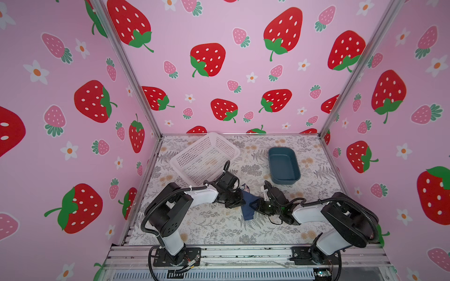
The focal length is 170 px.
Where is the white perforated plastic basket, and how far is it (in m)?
(202, 162), 1.079 m
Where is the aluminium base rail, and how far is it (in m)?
(242, 255), 0.769 m
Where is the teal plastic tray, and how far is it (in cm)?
(283, 162), 108.4 cm
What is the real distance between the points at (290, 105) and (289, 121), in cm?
13.7
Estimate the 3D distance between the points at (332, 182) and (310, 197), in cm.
17.9
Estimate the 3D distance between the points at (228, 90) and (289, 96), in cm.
37.8
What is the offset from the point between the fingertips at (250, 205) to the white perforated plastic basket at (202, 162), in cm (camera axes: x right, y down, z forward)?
-28.2, -21.5, 17.9
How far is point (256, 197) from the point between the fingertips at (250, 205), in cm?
5.2
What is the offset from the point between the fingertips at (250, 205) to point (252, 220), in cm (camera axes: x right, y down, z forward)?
0.7, 6.3, -4.5
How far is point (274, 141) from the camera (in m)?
1.21
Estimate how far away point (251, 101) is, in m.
1.09
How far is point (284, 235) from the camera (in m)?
0.81
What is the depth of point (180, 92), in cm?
103.4
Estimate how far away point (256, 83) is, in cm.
98.3
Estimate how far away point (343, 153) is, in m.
1.06
